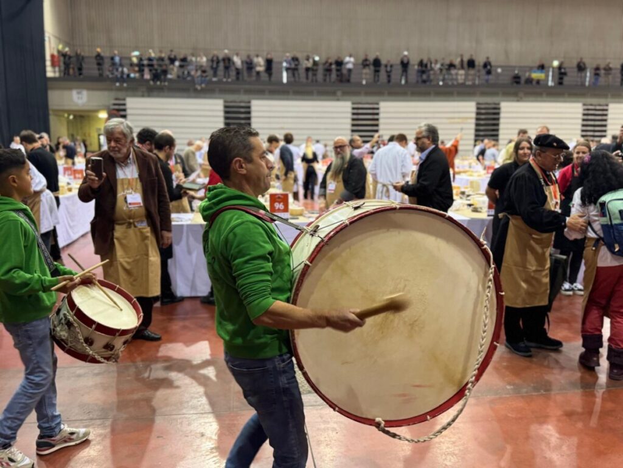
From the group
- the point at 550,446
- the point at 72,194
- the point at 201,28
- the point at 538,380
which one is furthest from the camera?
the point at 201,28

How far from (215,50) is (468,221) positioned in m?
23.4

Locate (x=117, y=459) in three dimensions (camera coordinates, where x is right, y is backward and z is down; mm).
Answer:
(-937, -2473, 1087)

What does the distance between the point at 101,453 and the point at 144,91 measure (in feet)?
69.9

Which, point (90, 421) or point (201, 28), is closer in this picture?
point (90, 421)

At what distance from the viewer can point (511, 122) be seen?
23.9m

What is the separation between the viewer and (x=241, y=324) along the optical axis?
1574mm

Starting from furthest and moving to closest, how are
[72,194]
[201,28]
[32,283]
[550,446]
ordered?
[201,28], [72,194], [550,446], [32,283]

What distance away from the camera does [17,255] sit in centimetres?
205

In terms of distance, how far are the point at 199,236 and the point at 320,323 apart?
3753mm

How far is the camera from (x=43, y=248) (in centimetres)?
230

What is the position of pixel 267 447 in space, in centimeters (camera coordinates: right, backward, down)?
(-22, -258, 107)

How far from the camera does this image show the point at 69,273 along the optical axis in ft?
7.73

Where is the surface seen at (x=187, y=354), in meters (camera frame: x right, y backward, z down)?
(-0.91, -3.76, 0.88)

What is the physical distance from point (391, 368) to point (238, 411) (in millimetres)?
1537

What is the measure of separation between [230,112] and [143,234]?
1960cm

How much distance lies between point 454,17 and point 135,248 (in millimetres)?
27377

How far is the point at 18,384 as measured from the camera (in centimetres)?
327

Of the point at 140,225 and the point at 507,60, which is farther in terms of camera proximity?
the point at 507,60

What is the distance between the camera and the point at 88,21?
2545cm

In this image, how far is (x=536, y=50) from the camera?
27.7 metres

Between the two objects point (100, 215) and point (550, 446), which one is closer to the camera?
point (550, 446)

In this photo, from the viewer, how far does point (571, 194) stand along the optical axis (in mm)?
4895
